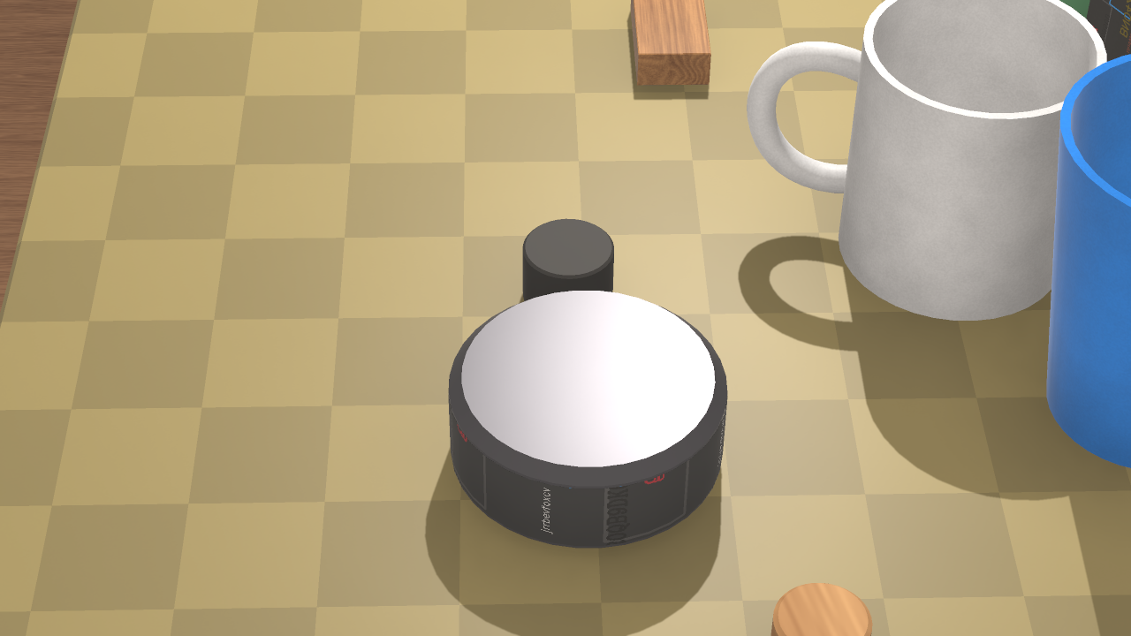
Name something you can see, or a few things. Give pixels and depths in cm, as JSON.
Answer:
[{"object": "block", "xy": [671, 41], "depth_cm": 81.2}, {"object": "can", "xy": [587, 419], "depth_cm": 63.5}]

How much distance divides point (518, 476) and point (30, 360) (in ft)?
0.596

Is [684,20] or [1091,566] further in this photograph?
[684,20]

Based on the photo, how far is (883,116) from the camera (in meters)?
0.686

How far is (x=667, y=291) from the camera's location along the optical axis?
2.395 feet

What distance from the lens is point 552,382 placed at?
2.121 feet

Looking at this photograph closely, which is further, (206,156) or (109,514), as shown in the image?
(206,156)

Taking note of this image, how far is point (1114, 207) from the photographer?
60.1 centimetres

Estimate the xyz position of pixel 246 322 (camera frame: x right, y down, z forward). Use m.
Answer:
(-0.107, 0.002, 0.716)

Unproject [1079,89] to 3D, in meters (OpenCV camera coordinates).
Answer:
(0.153, -0.068, 0.636)

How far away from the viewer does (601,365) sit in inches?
25.68

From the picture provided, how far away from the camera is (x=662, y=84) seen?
816mm

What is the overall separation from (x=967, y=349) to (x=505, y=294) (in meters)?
0.156

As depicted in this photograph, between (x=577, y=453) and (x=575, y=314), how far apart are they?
0.060m

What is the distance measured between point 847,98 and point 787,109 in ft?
0.081

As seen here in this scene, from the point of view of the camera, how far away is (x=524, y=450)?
62.5 centimetres

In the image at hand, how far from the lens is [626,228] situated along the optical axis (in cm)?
75.4

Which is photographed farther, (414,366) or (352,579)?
(414,366)
